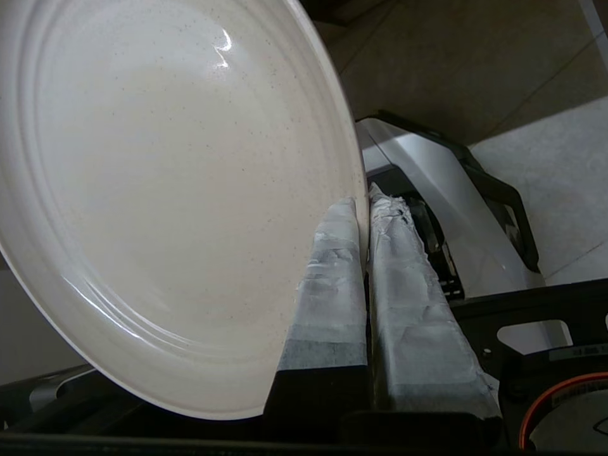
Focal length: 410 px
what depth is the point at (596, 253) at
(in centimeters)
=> 89.8 centimeters or so.
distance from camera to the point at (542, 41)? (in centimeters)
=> Looks like 78.1 centimeters.
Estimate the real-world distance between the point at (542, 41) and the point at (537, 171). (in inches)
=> Roughly 10.8 inches.
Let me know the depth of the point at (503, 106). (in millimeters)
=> Estimated at 854 millimeters.
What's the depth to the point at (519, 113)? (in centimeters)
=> The depth is 84.9 centimeters.
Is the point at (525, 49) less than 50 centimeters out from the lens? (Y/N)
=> N
